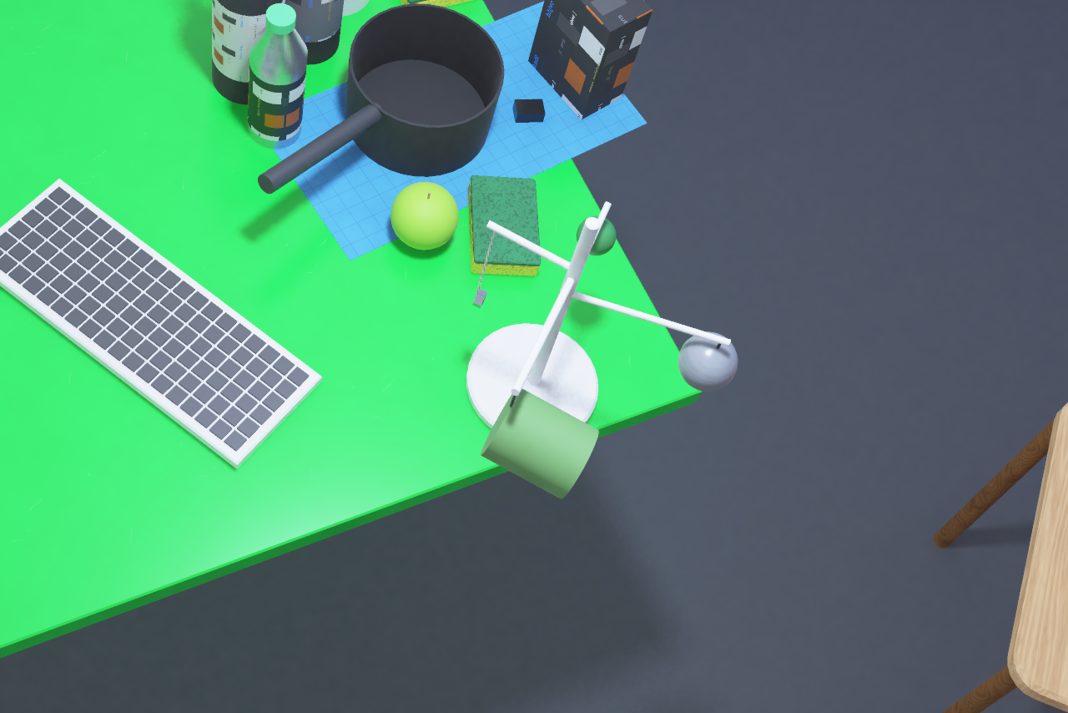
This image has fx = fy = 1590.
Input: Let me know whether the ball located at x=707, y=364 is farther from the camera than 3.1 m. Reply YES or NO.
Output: NO
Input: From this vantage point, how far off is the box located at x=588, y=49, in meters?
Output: 1.77
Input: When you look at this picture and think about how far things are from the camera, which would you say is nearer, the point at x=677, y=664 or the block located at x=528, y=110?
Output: block located at x=528, y=110
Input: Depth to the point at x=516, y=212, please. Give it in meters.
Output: 1.75
